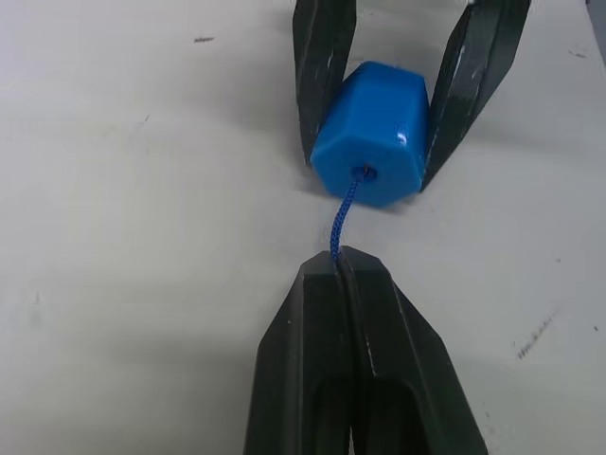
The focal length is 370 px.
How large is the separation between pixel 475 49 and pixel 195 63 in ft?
0.320

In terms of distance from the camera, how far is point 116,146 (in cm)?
11.8

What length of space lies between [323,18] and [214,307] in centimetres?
8.2

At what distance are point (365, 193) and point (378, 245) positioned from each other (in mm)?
15

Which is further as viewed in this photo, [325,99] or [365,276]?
[325,99]

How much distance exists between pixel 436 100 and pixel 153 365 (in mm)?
100

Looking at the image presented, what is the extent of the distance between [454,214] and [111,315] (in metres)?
0.099

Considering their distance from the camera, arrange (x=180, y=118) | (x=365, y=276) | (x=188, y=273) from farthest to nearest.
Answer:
(x=180, y=118) → (x=188, y=273) → (x=365, y=276)

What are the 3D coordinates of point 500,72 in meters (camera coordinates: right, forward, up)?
(0.052, 0.097, 0.041)

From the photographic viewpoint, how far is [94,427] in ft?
0.259

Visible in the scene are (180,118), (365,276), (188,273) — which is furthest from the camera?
(180,118)

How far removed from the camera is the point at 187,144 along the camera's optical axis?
0.393ft

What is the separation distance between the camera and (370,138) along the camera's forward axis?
9.1 centimetres

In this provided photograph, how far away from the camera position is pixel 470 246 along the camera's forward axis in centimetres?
10.7

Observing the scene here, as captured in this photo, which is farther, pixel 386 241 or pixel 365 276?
pixel 386 241

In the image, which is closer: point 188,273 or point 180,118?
point 188,273

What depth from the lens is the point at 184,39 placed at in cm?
14.7

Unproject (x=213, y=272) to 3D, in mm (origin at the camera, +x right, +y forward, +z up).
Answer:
(-24, 99, -12)

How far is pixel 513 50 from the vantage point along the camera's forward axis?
0.097 meters

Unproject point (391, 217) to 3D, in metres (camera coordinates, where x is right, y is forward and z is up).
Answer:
(0.026, 0.111, 0.003)

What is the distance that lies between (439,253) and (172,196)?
0.259ft

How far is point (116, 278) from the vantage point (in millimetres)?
96

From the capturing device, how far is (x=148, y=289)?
95mm
